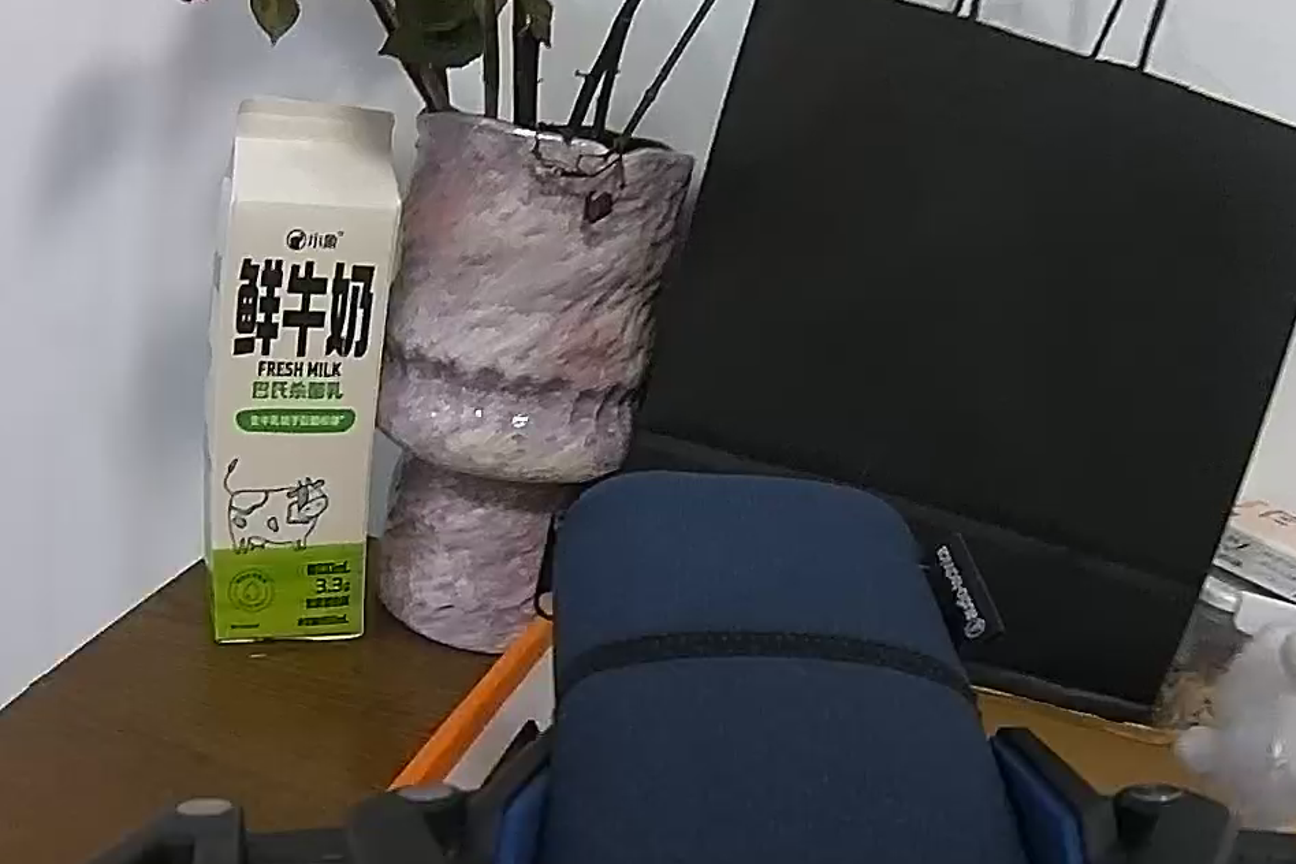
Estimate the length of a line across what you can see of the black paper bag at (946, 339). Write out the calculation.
Physical size ≈ 24.8 cm
Edge pixels: (682, 255), (1258, 438)
Size in pixels = √((1258 - 682)² + (438 - 255)²) = 604 px
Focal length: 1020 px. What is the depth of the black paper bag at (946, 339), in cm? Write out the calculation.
Distance from the camera = focal length × physical size / size in pixels = 1020 × 24.8 / 604 = 41.9 cm
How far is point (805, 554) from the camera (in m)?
0.156
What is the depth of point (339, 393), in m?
0.390
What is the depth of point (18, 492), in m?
0.580
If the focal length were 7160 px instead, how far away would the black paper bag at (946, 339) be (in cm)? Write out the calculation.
Distance from the camera = focal length × physical size / size in pixels = 7160 × 24.8 / 604 = 294.0 cm
